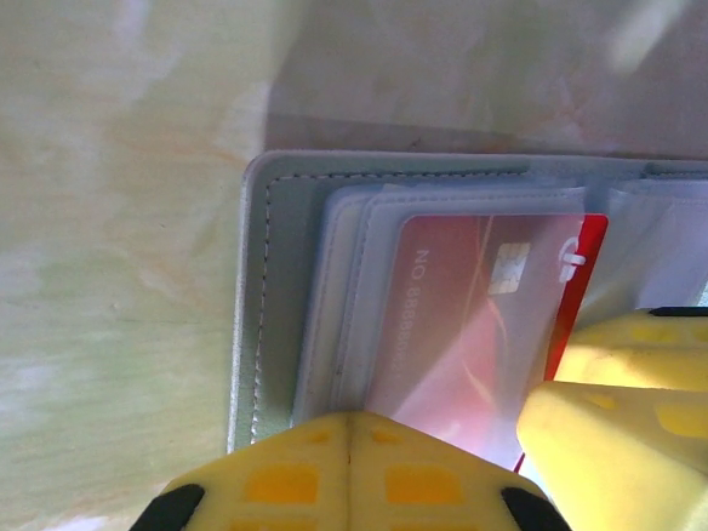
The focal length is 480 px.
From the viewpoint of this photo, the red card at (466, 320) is 9.8 centimetres away.
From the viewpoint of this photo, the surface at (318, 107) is 7.2 centimetres away.
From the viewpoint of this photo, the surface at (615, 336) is 11.9 centimetres away.
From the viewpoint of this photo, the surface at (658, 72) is 11.1 centimetres away.
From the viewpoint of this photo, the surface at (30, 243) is 6.0 centimetres away.
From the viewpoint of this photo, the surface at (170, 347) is 7.6 centimetres away.
